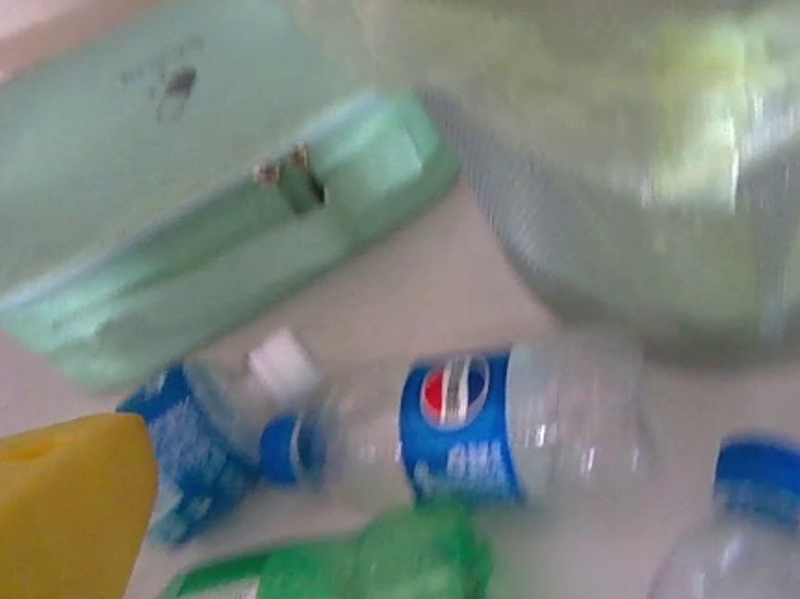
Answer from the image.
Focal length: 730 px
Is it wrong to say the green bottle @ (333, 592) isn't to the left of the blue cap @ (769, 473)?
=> yes
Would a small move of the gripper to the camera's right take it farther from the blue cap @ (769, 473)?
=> no
